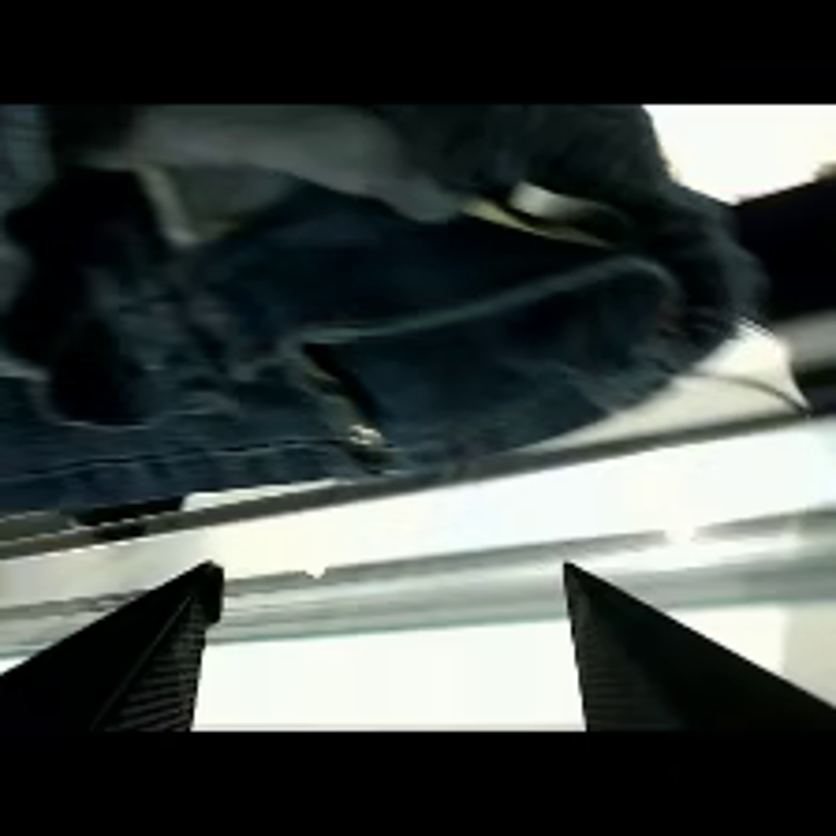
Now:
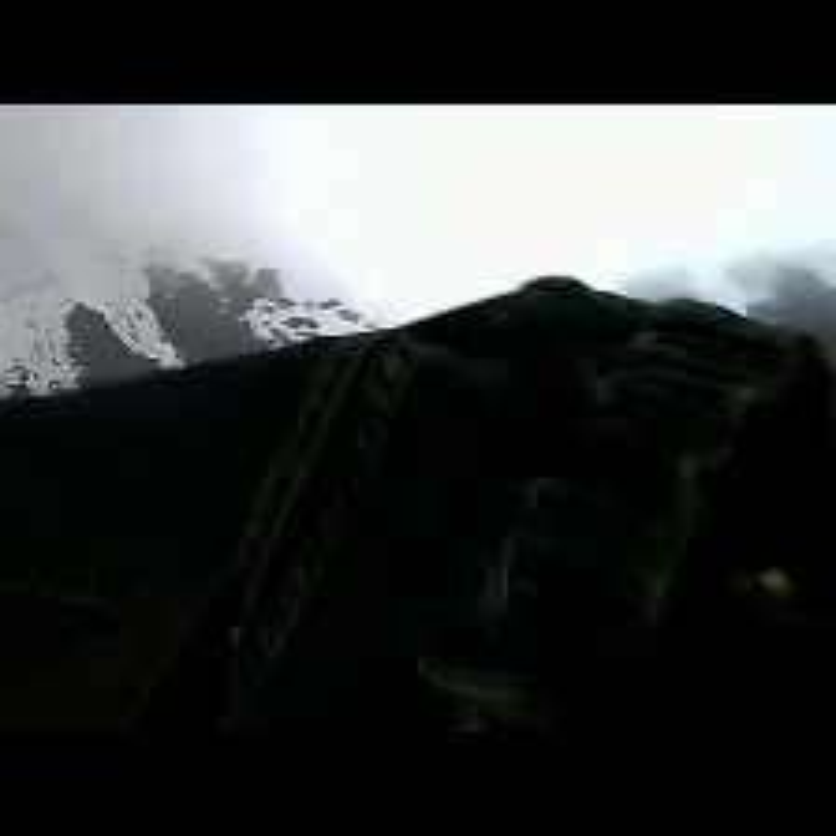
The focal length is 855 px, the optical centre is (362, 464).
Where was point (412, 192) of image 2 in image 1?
out of view
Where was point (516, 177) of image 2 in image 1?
out of view
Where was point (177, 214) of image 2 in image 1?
out of view
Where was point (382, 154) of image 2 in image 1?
out of view
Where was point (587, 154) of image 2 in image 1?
out of view
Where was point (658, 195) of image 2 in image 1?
out of view
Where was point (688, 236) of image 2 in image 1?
out of view
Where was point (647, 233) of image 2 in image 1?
out of view
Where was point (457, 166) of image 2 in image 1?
out of view
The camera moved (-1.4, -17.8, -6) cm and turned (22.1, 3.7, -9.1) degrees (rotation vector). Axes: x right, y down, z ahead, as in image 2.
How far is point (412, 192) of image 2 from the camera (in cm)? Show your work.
Match in image 1: out of view, so can't triangulate
Depth ≈ 33.4 cm
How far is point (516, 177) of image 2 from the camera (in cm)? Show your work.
Match in image 1: out of view, so can't triangulate
Depth ≈ 31.8 cm
